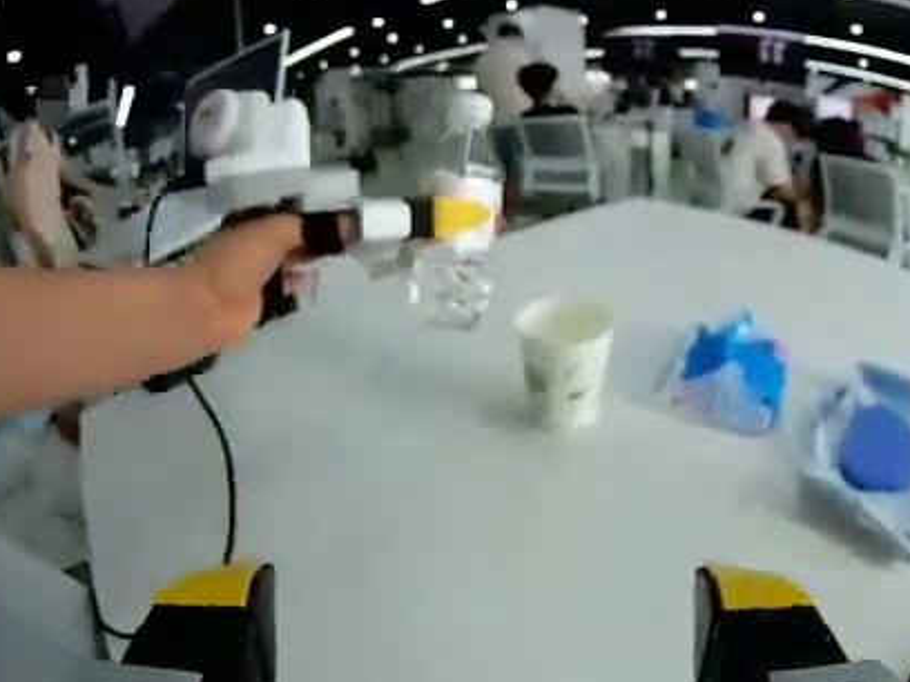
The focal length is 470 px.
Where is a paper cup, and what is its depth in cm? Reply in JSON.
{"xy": [583, 357], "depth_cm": 30.8}
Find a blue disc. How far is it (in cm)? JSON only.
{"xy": [879, 453], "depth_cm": 26.1}
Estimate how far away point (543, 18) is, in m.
4.602
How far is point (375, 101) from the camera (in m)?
4.986
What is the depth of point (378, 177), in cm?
538.6
